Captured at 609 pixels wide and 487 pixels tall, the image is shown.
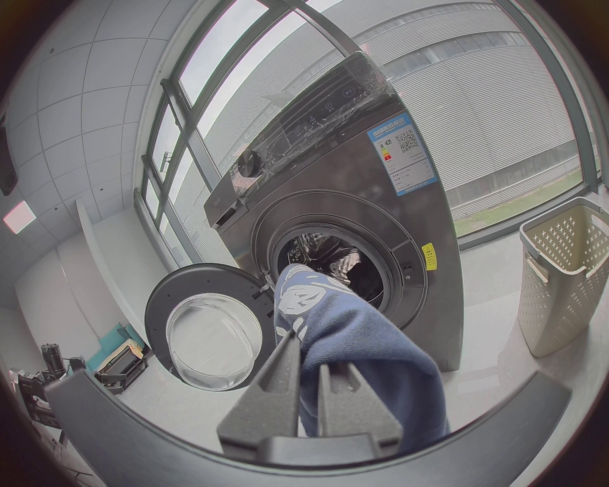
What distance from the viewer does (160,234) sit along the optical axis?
2.872 metres

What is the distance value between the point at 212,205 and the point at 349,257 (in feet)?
1.718

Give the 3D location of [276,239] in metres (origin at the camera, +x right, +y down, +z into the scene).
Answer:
(-0.072, -0.010, 0.409)

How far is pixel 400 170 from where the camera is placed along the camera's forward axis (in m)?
0.212

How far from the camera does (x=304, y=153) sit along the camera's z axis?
263 mm

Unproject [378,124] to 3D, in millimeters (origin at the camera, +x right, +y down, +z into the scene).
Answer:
(107, -173, 195)

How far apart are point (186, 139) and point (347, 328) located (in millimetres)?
2018

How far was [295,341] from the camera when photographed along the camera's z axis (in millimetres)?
75

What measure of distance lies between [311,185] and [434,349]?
20.29 inches

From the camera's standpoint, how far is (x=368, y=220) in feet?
0.914

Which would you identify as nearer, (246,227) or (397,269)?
(397,269)

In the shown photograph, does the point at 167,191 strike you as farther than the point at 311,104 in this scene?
Yes

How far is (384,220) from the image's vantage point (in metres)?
0.262

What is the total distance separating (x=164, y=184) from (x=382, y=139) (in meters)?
3.019

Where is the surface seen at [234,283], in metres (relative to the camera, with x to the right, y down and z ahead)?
(-0.201, 0.115, 0.444)

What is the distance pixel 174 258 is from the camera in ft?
9.695

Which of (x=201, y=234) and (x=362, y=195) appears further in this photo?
(x=201, y=234)

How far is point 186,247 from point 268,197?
8.797 ft

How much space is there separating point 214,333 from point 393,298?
480 mm

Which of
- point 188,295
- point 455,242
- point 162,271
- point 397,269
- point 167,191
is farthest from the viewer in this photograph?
point 162,271

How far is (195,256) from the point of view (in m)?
2.361

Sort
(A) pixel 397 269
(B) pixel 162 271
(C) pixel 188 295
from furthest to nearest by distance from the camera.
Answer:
(B) pixel 162 271
(C) pixel 188 295
(A) pixel 397 269

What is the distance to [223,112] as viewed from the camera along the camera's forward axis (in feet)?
3.644
